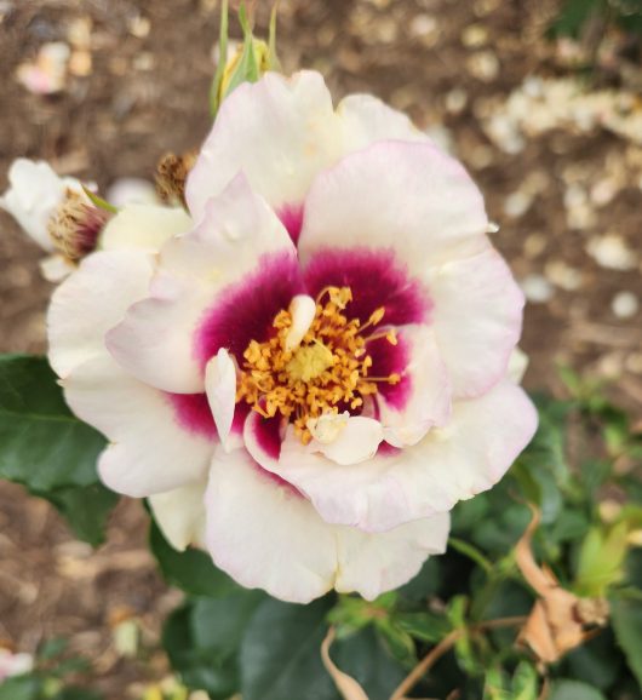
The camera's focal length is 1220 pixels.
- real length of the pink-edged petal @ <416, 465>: 3.8 centimetres
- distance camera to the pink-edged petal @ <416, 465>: 19.5 centimetres
